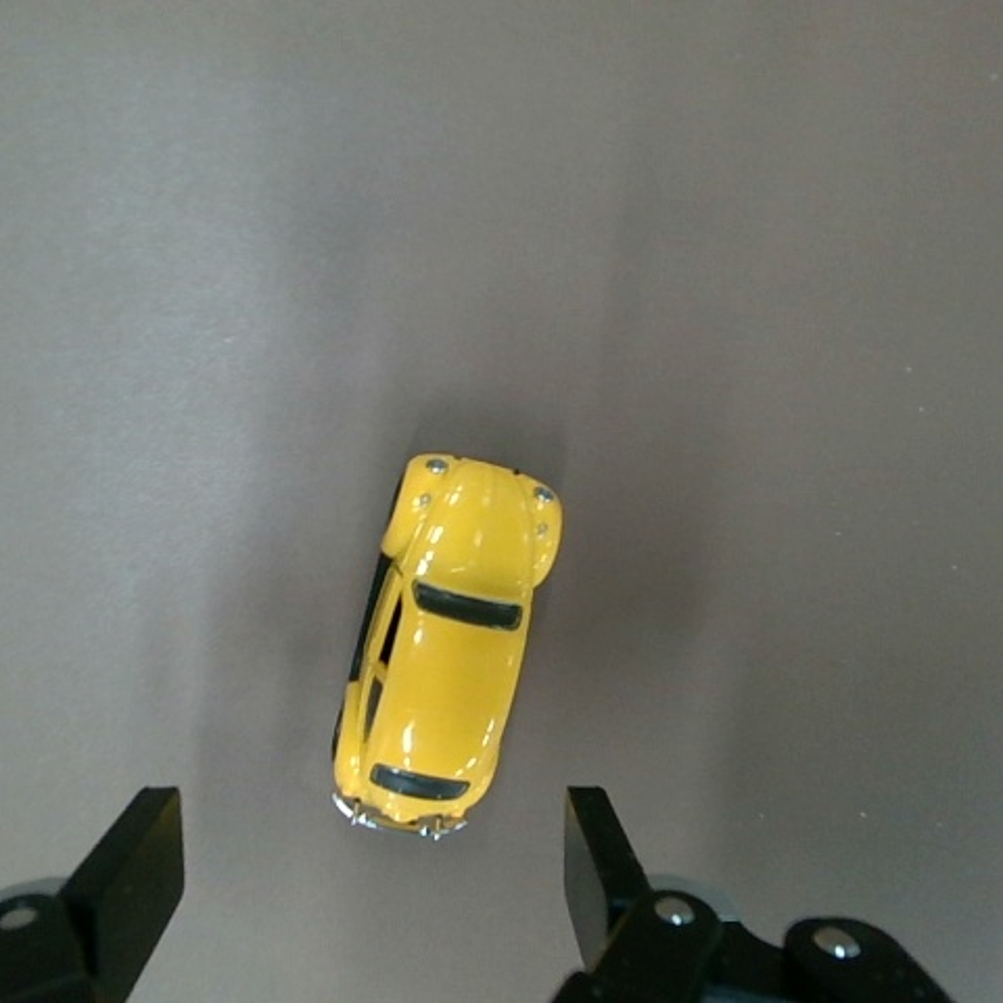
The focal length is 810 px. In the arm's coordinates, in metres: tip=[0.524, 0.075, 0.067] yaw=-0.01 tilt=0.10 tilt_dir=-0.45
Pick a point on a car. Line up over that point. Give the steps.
Car: pixel (471, 538)
Where the gripper would land: (367, 726)
Offset right in the image ≈ 0.029 m
Offset up in the image ≈ 0.047 m
Image right, in the arm's axes = (cos(yaw), sin(yaw)) = (cos(-0.01), sin(-0.01)) = (1.000, -0.010)
Image up, in the arm's axes = (-sin(yaw), cos(yaw)) = (0.010, 1.000)
Move = offset right × image right + offset up × image up = 0.029 × (1.000, -0.010) + 0.047 × (0.010, 1.000) = (0.029, 0.047) m
Target = tip + move = (0.524, 0.075) + (0.029, 0.047) = (0.553, 0.122) m
Distance to move = √(0.029² + 0.047²) = 0.055 m
Lined up already (within 0.02 m)? 0.055 ≥ 0.02, so no
